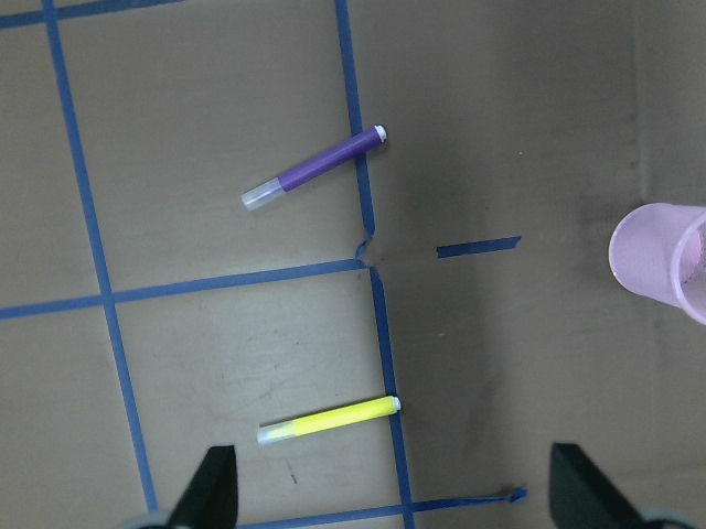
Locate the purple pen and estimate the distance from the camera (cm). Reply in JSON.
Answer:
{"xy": [316, 166], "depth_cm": 42.8}

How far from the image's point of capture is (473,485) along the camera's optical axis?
1.568 feet

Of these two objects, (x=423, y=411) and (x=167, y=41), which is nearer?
(x=167, y=41)

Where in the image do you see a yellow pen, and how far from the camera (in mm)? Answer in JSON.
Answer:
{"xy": [329, 419], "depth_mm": 463}

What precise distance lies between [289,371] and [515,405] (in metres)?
0.209

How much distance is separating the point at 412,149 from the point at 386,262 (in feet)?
0.328

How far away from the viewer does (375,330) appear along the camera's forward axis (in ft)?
1.498

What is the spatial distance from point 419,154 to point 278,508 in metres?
0.352

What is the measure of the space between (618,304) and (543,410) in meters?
0.117

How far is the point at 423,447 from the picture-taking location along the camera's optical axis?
0.472 metres

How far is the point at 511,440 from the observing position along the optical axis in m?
0.471

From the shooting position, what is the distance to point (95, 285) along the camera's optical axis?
451mm

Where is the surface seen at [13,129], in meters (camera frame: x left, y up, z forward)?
(0.292, 0.114, 0.431)

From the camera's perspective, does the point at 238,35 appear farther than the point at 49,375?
No

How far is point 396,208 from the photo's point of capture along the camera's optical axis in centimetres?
44.1

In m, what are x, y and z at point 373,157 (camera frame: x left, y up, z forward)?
(-0.013, 0.091, 0.435)

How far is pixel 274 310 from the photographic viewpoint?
454mm

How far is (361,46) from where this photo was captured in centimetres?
42.3
